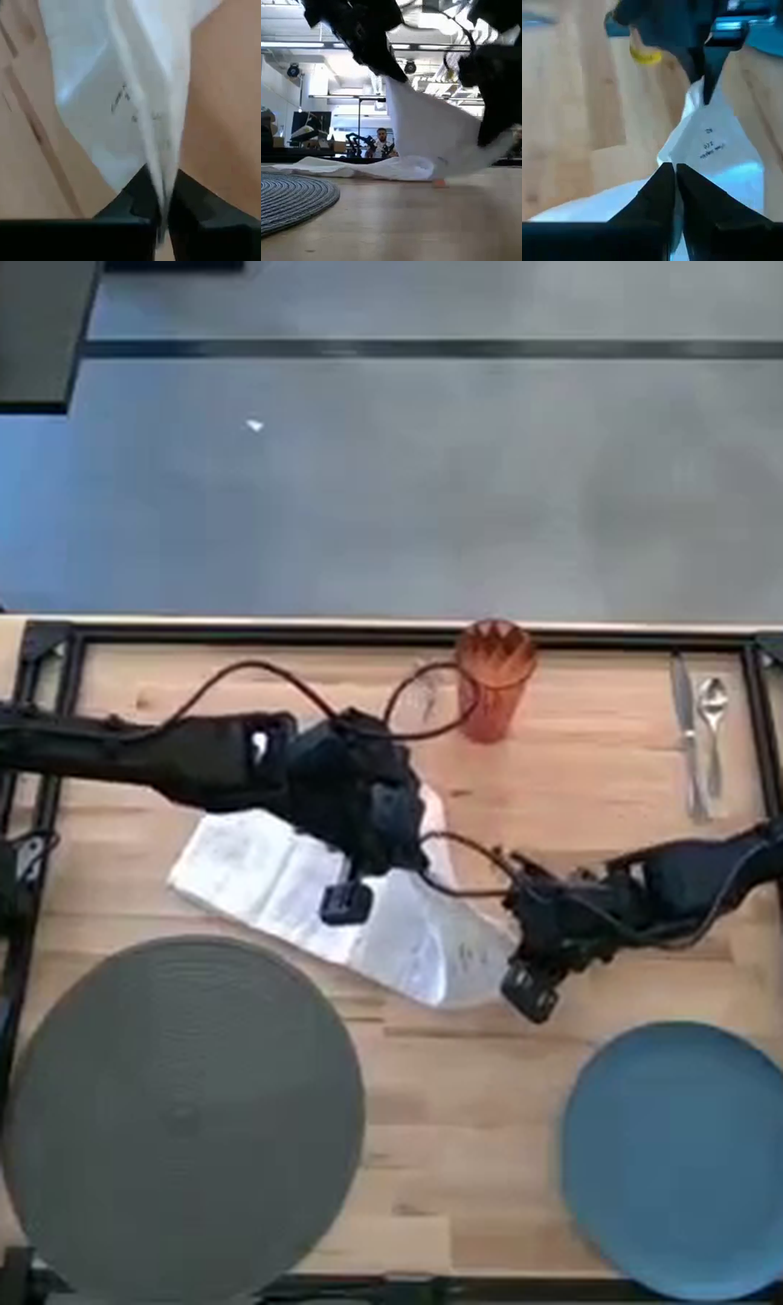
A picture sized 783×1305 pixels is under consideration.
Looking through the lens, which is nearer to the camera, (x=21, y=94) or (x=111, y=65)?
(x=111, y=65)

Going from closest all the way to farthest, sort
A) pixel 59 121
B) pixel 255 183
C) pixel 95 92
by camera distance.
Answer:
1. pixel 255 183
2. pixel 95 92
3. pixel 59 121

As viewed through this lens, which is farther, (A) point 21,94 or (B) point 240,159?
(A) point 21,94

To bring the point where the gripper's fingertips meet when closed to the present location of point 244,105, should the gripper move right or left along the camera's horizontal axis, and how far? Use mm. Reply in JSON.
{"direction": "right", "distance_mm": 53}

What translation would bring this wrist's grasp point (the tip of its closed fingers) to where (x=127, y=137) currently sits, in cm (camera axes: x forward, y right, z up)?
(4.3, -1.6, 1.5)

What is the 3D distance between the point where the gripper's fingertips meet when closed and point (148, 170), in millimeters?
20

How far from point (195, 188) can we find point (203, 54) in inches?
4.05

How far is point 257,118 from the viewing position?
0.442 ft

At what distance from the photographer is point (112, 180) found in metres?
0.162

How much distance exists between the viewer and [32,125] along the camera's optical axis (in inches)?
7.56

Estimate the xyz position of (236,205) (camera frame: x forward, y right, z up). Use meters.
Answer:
(0.135, 0.062, -0.044)

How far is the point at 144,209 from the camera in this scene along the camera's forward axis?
0.202 ft

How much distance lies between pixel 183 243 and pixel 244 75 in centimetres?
11.0

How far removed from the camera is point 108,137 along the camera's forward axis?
0.160 metres

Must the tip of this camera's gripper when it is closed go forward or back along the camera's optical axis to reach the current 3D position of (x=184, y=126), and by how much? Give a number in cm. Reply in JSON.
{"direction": "forward", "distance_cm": 4.1}

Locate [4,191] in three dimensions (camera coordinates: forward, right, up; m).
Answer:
(0.197, -0.104, -0.050)

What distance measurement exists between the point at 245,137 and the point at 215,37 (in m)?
0.065

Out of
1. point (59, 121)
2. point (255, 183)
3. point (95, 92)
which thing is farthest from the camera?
point (59, 121)

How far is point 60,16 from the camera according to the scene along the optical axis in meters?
0.179

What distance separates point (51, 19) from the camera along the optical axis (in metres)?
0.183

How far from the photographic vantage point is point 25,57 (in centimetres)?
20.0

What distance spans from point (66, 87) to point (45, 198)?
0.282ft

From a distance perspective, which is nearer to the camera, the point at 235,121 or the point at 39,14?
the point at 235,121

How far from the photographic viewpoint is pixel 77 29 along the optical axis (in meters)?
0.170

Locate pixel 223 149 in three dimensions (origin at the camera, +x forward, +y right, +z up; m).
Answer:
(0.139, 0.056, -0.012)

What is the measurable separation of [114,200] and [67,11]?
15.9cm

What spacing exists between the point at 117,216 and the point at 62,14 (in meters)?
0.170
